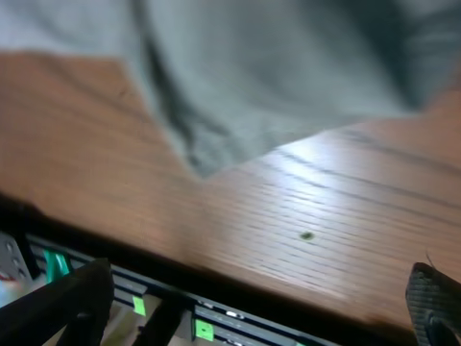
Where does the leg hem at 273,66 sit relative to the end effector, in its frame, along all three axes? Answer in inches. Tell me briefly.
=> Head 0.2 in right, 2.1 in up and 3.8 in forward.
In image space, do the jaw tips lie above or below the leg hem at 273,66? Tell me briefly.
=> The jaw tips appear below the leg hem at 273,66 in the image.
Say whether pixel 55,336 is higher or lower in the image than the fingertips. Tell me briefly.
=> In the image, pixel 55,336 appears lower than the fingertips.
